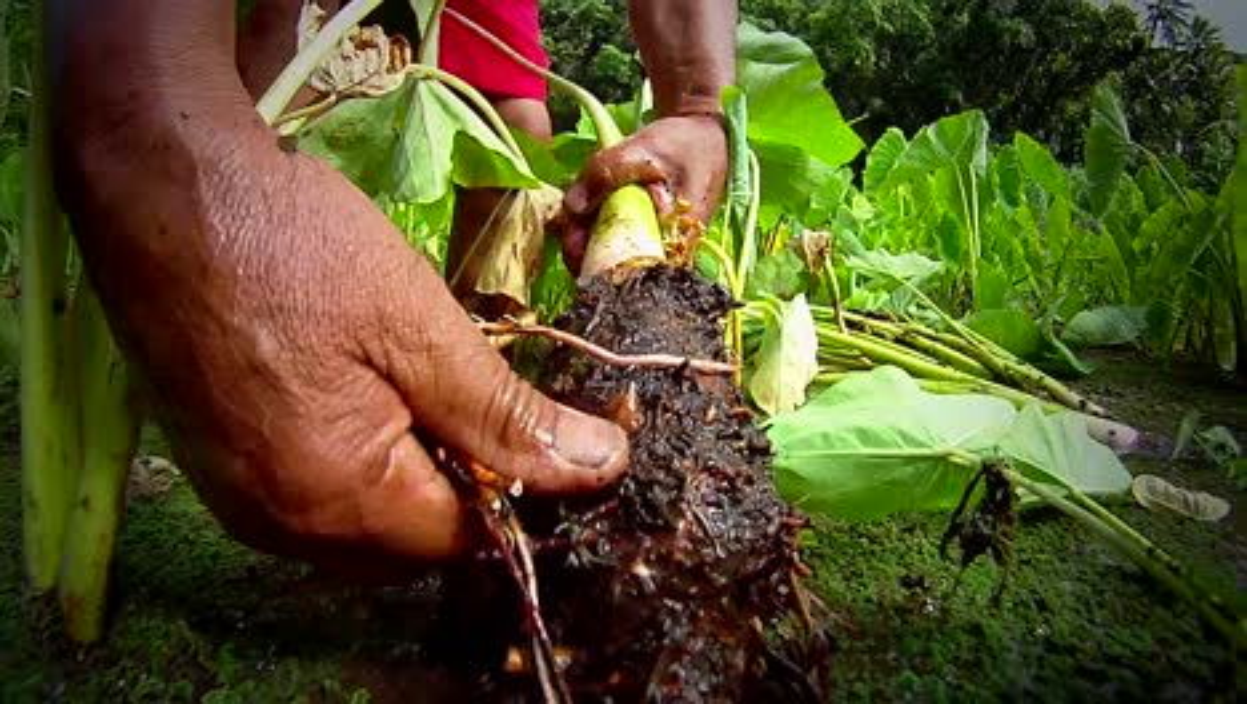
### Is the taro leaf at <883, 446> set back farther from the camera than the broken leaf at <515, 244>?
no

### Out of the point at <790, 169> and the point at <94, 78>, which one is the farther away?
the point at <790, 169>

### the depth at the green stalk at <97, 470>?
99.9 cm

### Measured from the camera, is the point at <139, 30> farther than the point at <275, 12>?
no

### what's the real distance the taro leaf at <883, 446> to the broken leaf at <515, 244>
34.4 cm

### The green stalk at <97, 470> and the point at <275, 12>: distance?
47.3 cm

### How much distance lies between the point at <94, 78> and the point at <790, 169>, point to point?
82.2 cm

